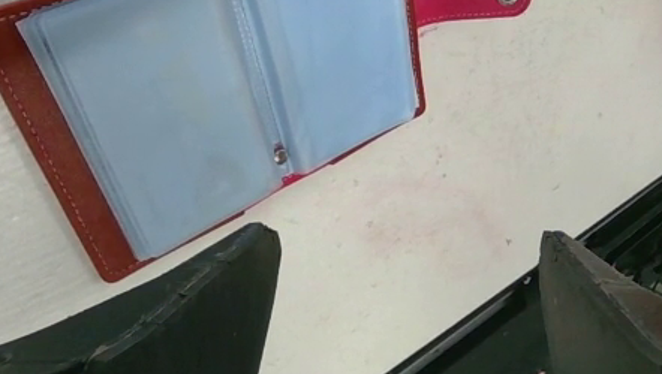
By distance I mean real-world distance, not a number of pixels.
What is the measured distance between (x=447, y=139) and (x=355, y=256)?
0.077m

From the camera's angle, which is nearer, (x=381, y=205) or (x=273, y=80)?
(x=273, y=80)

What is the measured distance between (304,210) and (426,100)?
0.264 ft

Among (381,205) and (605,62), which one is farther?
(605,62)

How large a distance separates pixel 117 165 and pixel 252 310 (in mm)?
120

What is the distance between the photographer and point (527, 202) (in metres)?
0.403

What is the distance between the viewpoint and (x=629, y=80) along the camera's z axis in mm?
419

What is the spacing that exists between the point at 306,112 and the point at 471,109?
0.109 meters

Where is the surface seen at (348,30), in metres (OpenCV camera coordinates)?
(0.008, -0.064, 0.264)

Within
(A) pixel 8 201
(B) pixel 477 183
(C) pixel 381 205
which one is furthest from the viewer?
(B) pixel 477 183

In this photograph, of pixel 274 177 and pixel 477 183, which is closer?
pixel 274 177

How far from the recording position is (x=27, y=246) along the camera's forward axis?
0.772ft

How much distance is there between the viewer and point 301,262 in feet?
1.020

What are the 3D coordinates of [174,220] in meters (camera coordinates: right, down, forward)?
(-0.057, 0.012, 0.253)

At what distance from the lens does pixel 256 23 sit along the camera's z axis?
0.794ft

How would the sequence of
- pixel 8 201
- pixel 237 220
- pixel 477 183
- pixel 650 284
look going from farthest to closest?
pixel 650 284 → pixel 477 183 → pixel 237 220 → pixel 8 201

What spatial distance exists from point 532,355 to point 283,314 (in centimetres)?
24.9

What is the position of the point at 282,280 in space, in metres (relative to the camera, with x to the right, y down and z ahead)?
(-0.021, 0.043, 0.308)

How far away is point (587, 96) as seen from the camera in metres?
0.397

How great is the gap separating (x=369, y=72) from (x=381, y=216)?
0.270ft

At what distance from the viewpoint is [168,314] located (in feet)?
0.318

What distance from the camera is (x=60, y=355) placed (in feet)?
0.268

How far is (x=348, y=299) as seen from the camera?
0.340 meters
